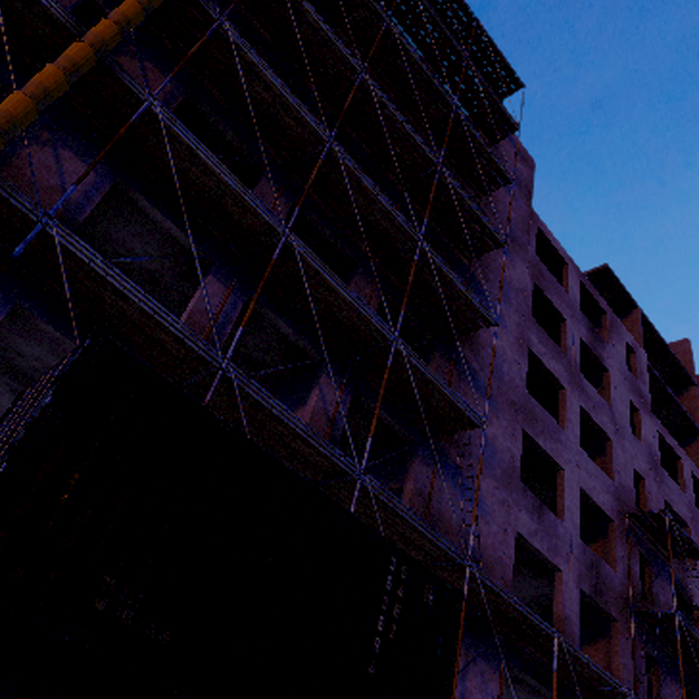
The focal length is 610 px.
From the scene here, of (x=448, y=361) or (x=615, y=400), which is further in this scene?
(x=615, y=400)

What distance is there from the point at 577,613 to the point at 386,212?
14.9 meters

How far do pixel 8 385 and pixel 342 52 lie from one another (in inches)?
534

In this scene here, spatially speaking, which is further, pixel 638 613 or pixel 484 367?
pixel 638 613

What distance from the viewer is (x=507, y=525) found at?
20283 mm

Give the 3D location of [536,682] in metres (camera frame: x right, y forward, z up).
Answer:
(5.40, 18.79, -9.73)

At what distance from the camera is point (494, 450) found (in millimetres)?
21119

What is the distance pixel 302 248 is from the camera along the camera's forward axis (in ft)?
46.6

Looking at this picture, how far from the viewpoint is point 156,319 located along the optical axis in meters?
11.0

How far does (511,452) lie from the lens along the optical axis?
71.9 feet

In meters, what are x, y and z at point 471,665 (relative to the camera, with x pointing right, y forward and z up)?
(3.17, 16.81, -8.35)

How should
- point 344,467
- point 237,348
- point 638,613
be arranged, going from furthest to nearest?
1. point 638,613
2. point 237,348
3. point 344,467

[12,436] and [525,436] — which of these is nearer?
[12,436]

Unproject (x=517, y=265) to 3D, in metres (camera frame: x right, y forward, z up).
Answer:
(7.16, 27.35, 3.63)

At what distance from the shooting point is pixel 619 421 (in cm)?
3019

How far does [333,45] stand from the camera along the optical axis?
1861cm

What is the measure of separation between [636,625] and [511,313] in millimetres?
12684

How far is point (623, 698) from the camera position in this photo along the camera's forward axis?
19.6 m

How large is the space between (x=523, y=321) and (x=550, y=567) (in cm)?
950

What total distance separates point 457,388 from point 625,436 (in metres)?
13.5

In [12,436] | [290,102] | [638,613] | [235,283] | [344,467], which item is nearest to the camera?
[12,436]

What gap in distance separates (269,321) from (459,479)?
6.94m

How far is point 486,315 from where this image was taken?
65.2 feet
